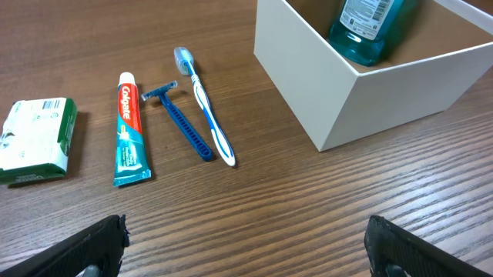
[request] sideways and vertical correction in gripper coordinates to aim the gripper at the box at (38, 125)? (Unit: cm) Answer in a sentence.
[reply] Shift 20.1 cm left and 2.1 cm down.
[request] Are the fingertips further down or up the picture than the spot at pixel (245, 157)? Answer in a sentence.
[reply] In the picture, the fingertips appear further down.
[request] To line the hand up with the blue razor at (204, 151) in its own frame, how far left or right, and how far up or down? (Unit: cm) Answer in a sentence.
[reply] Move 4.3 cm left and 4.9 cm down.
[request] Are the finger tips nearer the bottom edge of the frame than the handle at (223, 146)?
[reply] Yes.
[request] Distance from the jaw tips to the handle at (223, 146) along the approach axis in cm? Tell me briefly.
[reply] Roughly 15.2 cm ahead of the tips.
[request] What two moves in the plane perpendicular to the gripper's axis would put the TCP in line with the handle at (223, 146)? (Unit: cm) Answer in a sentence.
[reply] Shift 2.3 cm left and 4.5 cm down.
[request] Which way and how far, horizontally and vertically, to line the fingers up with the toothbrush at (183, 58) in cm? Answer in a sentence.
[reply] Translate 8.0 cm left and 2.6 cm up.
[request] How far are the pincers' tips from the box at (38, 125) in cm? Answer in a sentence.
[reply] The gap is 25.1 cm.
